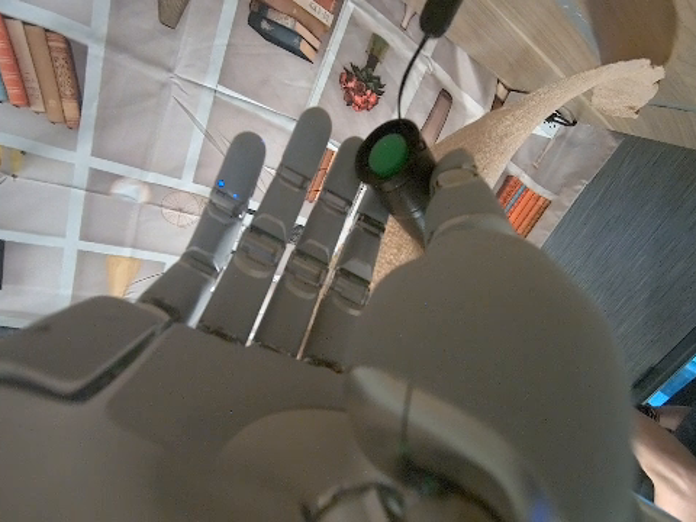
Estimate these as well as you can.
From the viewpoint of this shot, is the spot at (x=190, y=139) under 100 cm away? Yes
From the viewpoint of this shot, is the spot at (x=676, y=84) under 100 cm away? Yes
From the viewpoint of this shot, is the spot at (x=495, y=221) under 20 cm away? Yes
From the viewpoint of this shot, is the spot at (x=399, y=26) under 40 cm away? No
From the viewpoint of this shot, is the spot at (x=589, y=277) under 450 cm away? Yes
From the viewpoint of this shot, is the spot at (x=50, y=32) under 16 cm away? No
